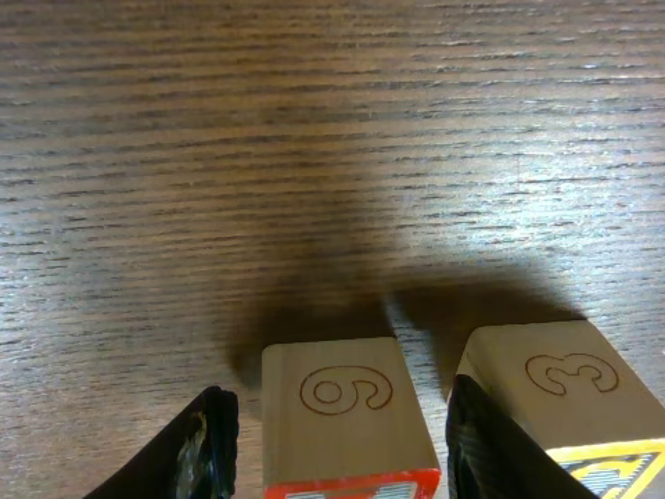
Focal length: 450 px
1. What's the z-distance of the spot at 15,423 from the camera? Round it. Don't use digits.
Ten centimetres.
2. Estimate depth: the spot at 394,218. Round it. Don't use digits.
Eight centimetres.
3. Based on this photo, what's the distance between the spot at 15,423 and the spot at 626,329? Round it. Don't use digits.
Fifteen centimetres.
4. At what distance from the camera does the spot at 202,279 appear? Round it. Don't use digits.
Eight centimetres.
